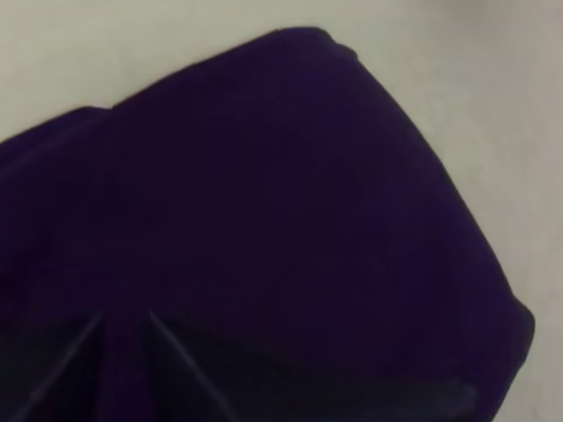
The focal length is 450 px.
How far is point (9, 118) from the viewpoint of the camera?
21.7 cm

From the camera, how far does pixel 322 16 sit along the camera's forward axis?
0.28 meters

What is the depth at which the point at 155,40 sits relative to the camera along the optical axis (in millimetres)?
253

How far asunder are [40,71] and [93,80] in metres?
0.04

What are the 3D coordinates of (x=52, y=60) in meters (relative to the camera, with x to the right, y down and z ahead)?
(-0.135, -0.095, 0.236)

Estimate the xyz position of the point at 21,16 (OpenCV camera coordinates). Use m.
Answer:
(-0.167, -0.137, 0.246)

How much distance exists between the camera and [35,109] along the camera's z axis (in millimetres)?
222

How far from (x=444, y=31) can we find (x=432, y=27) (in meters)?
0.01

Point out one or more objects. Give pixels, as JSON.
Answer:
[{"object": "shirt", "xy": [259, 189]}]

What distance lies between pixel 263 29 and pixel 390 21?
97 millimetres

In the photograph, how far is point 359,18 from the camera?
29.1 cm

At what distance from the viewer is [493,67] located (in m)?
0.30

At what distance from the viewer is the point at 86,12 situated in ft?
0.83

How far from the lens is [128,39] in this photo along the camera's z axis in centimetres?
25.0
